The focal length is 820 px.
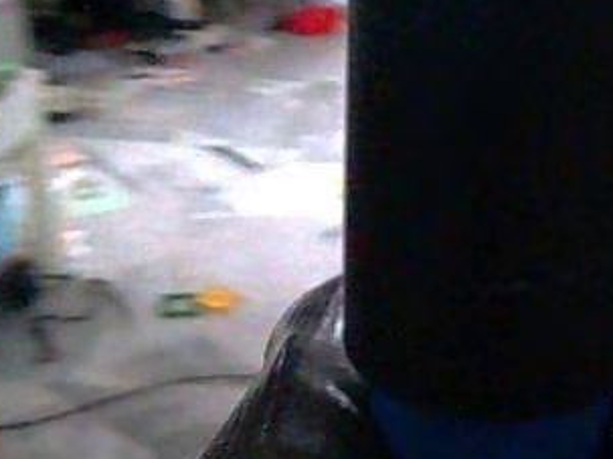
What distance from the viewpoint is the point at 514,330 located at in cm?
5.9

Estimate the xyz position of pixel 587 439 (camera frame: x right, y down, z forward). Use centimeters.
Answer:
(2.3, 1.7, 6.4)

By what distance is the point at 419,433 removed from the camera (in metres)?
0.065

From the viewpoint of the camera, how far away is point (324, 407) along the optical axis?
0.067 meters

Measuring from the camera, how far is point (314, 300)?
0.271 feet

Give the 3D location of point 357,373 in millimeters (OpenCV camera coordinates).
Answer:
(4, 12, 69)

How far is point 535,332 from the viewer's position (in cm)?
5.9

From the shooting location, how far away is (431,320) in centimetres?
6.0

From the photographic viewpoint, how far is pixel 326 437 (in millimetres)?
64

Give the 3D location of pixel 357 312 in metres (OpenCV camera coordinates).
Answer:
(0.004, 0.007, 0.066)

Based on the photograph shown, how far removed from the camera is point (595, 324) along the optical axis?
60 mm

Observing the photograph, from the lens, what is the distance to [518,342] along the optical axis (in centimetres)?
5.9
